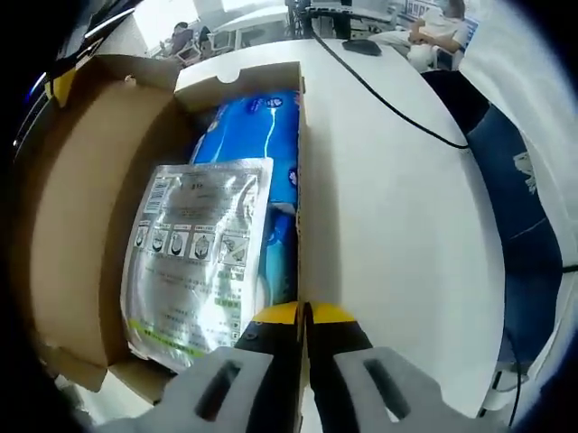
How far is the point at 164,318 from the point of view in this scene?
0.293ft

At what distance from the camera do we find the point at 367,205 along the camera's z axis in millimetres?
176

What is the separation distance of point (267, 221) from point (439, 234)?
6.62 inches

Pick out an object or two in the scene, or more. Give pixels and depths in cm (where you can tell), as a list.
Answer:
- silver pouch (194,257): 10.5 cm
- box wall (300,162)

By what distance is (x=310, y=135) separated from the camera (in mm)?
215

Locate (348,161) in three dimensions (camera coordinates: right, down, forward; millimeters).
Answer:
(52, -63, 196)

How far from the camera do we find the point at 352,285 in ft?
0.496

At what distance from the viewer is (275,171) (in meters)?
0.129

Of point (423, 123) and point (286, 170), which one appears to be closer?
point (286, 170)

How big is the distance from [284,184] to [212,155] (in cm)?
7.0

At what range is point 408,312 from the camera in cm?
13.6

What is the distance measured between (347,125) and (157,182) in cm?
22.2

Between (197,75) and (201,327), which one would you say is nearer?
(201,327)

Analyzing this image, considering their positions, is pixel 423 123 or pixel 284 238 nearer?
pixel 284 238

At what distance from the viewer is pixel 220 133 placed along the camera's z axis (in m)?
0.149

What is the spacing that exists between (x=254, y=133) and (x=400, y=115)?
0.709ft

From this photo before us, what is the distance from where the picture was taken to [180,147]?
176 mm

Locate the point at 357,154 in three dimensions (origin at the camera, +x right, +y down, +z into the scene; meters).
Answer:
(0.064, -0.073, 0.199)
